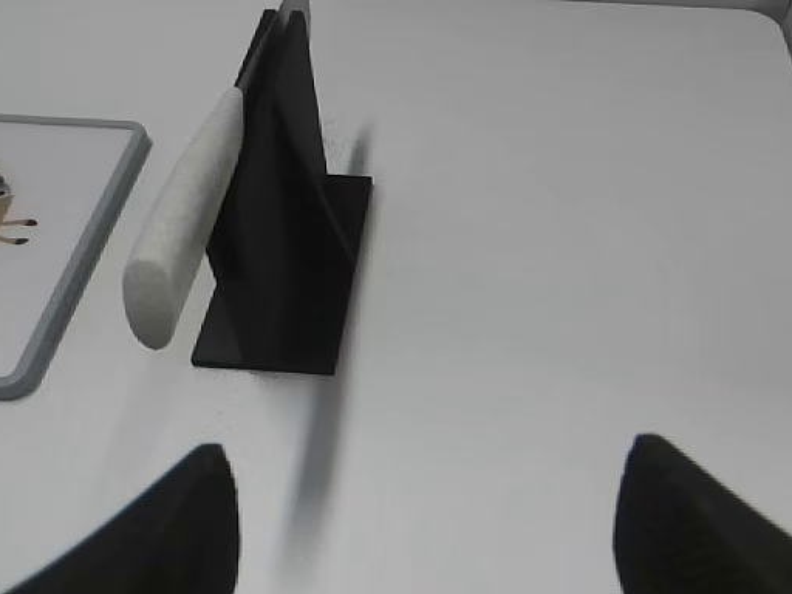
Okay, the stand versus the handle: which one's closer to the camera? Tell me briefly. -> The handle, I think.
How wide is the handle where the fingers would close on it? Tell me briefly. -> 2 centimeters
